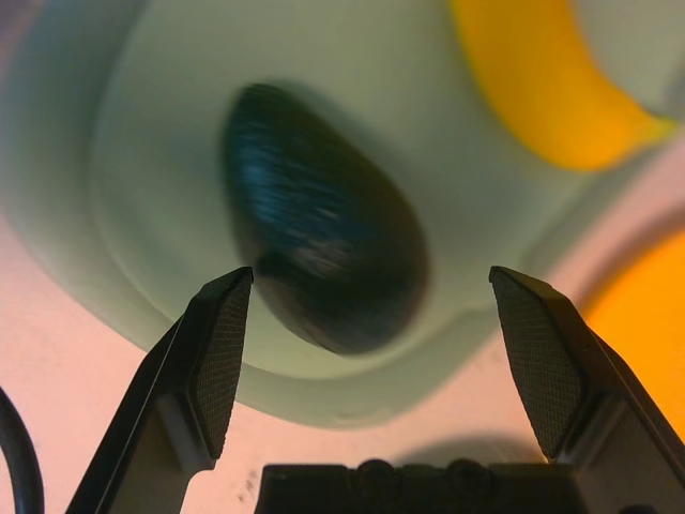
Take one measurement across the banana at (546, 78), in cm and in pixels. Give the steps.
Real size ≈ 4.7 cm
Opposite edges: (500, 118), (585, 45)
Apparent size = √((585 - 500)² + (118 - 45)²) = 112 px
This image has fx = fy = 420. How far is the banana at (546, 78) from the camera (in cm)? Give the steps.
Distance = focal length · real size / apparent size = 420 · 4.7 / 112 = 17.6 cm
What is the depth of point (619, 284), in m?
0.22
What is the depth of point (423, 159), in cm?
18.1
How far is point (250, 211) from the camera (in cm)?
15.9
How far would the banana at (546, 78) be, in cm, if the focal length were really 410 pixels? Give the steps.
Distance = focal length · real size / apparent size = 410 · 4.7 / 112 = 17.2 cm
